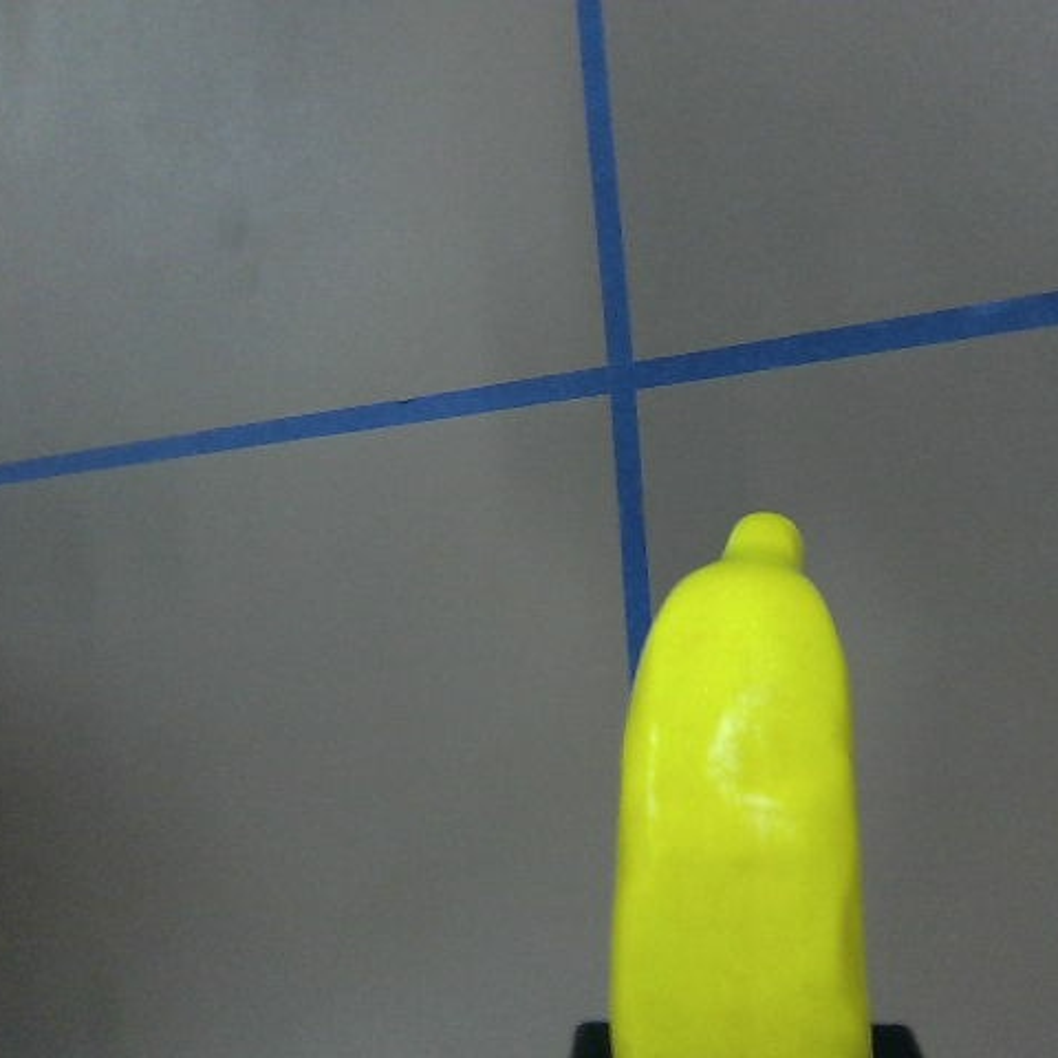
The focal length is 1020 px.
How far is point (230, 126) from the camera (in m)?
0.44
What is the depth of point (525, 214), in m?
0.38
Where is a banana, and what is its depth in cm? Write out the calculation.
Position in the image: (735, 937)
Opposite edges: (622, 785), (854, 785)
Span in the image = 854 - 622 = 232 px
True span ≈ 3.2 cm
Depth = focal length · true span / span in the image = 1020 · 3.2 / 232 = 14.1 cm
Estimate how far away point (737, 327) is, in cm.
34.4
